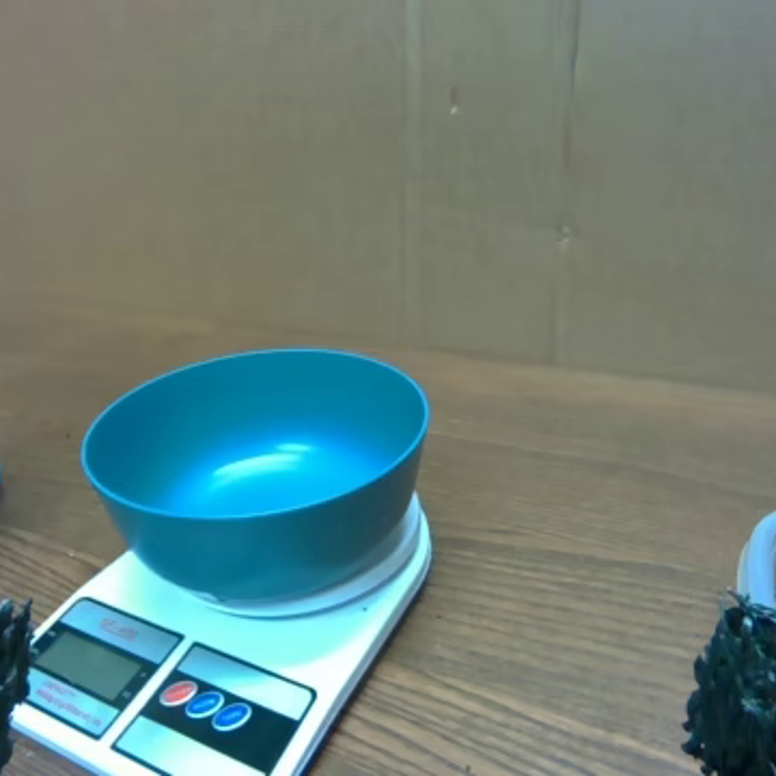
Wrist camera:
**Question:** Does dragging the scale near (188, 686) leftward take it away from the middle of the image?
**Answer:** Yes

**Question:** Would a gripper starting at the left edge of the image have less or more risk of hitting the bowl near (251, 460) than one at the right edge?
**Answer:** More

